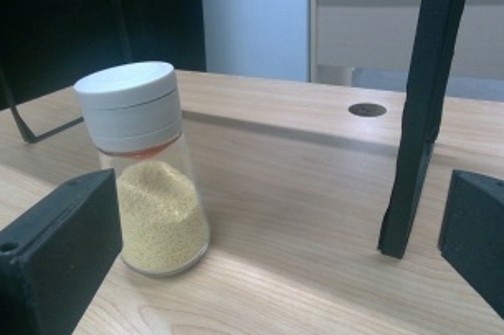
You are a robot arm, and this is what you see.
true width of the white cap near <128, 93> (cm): 6.4
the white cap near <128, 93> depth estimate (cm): 23.3
